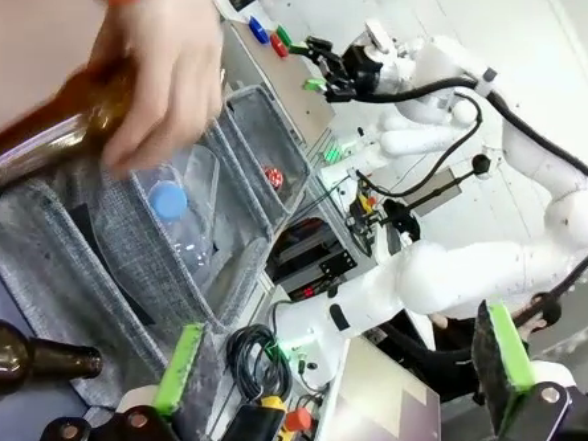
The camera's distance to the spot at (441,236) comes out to 348.6 cm.
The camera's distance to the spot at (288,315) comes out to 99.2 cm.
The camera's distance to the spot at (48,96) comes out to 48.5 cm.
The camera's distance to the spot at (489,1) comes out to 279.5 cm.
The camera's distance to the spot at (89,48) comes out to 60.3 cm.
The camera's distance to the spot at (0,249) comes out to 33.7 cm.
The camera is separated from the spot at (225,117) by 70.8 cm.
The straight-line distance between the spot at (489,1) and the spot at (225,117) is 283.2 cm.
